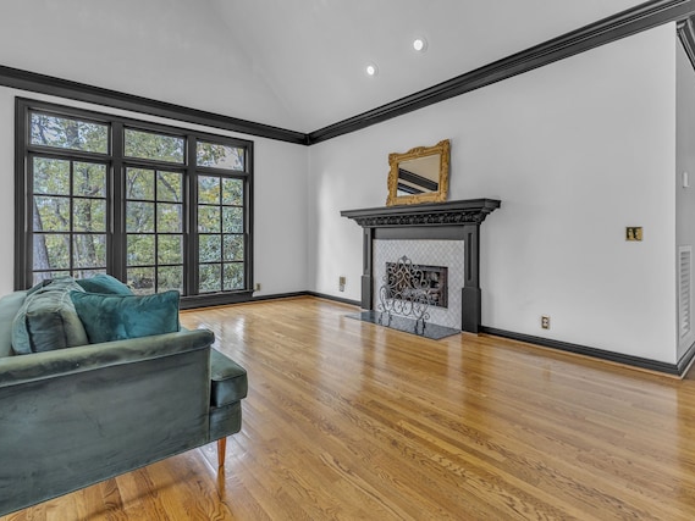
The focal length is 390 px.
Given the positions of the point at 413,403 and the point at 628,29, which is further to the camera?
the point at 628,29

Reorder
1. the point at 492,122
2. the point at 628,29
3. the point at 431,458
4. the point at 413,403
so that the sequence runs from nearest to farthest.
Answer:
the point at 431,458, the point at 413,403, the point at 628,29, the point at 492,122

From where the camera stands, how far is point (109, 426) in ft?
4.85

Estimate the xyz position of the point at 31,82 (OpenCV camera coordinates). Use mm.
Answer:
(-3520, -1989, 4458)

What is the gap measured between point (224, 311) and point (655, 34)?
18.3 feet

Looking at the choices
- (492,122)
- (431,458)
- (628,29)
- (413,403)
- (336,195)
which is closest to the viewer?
(431,458)

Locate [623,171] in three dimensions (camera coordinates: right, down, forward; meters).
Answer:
(2.31, -0.75, 3.18)

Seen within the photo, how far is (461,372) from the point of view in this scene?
3.04 metres

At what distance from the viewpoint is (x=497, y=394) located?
103 inches

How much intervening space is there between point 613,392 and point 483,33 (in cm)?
345

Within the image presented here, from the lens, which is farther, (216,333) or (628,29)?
(216,333)

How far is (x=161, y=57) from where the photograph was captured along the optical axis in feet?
17.4

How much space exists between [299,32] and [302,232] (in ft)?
10.2

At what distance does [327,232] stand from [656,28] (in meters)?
4.78

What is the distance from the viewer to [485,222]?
4224 mm

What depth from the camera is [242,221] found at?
6.30 meters

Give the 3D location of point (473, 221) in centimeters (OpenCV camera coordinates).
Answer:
(138, -43, 421)

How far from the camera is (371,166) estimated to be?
227 inches

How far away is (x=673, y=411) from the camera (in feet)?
7.63

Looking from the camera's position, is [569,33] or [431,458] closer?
[431,458]

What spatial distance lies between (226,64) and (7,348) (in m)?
5.48

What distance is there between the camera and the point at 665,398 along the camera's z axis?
8.30ft

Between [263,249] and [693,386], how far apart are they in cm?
552
